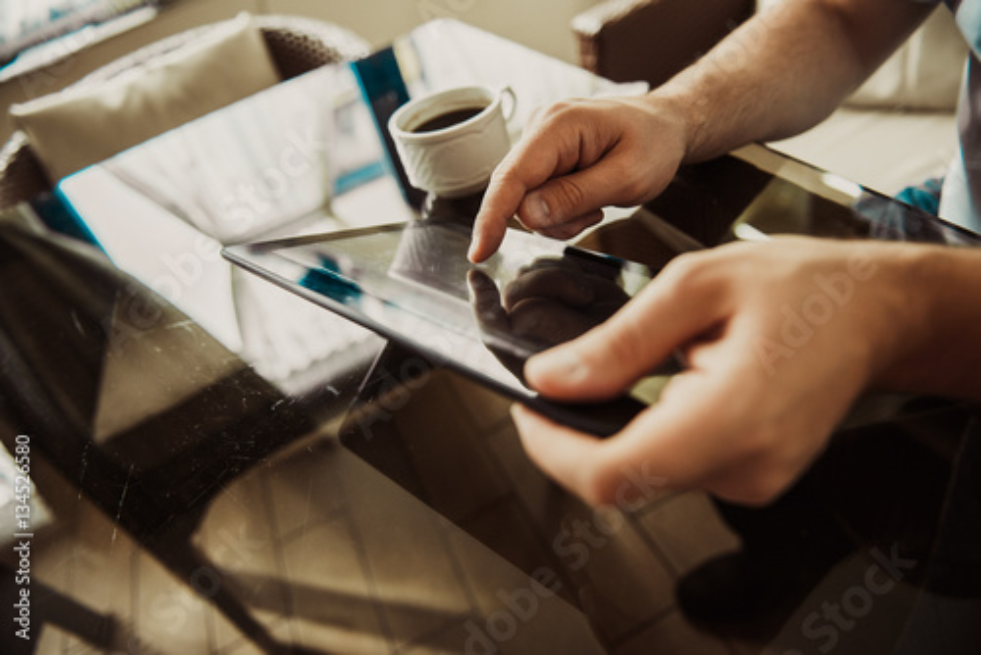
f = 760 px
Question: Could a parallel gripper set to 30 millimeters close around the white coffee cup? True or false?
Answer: False

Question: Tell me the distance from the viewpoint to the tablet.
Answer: 381 millimeters

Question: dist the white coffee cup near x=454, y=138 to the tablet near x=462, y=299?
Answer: 135 millimeters

